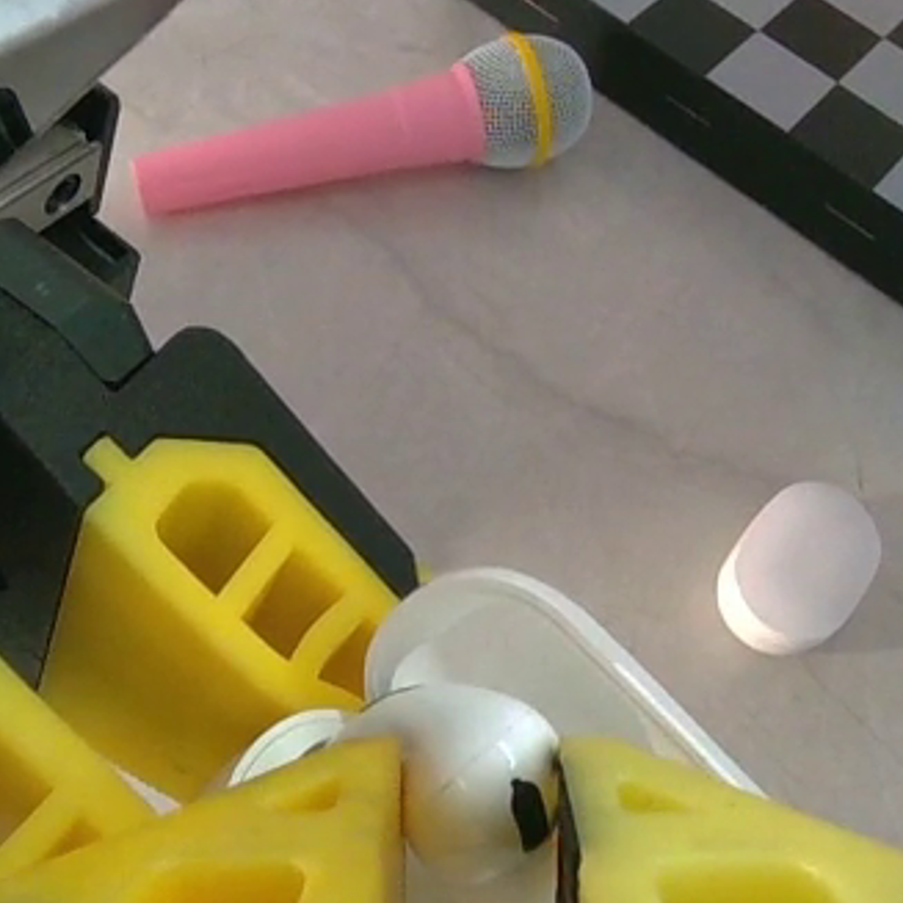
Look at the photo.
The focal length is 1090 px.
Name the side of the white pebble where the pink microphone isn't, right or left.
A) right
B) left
A
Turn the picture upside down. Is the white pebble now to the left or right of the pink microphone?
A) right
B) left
B
